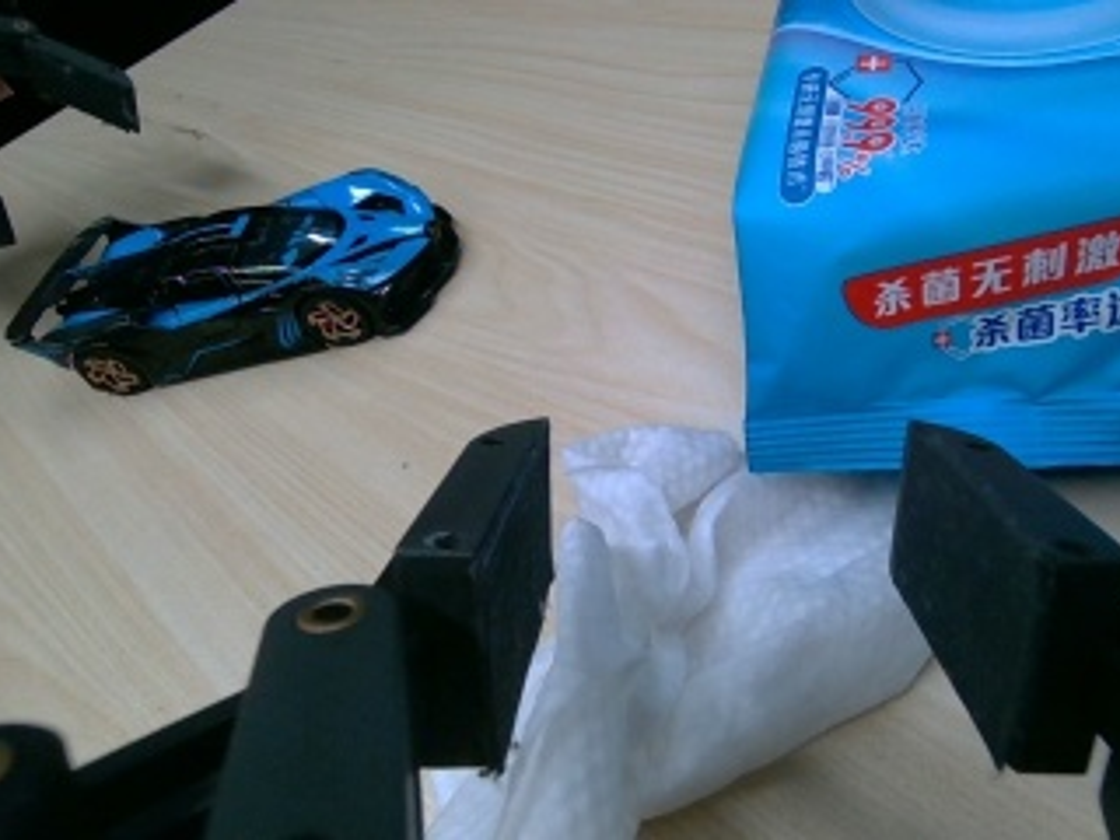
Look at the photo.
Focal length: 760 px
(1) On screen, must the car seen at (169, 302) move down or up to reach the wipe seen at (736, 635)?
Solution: Down
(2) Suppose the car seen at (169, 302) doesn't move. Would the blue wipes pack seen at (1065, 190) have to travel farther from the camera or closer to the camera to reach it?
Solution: Farther
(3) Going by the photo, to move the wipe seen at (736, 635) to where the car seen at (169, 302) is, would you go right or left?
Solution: Left
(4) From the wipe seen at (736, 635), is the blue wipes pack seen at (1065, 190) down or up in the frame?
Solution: Up
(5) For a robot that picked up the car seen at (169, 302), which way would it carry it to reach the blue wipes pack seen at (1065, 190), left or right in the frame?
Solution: Right
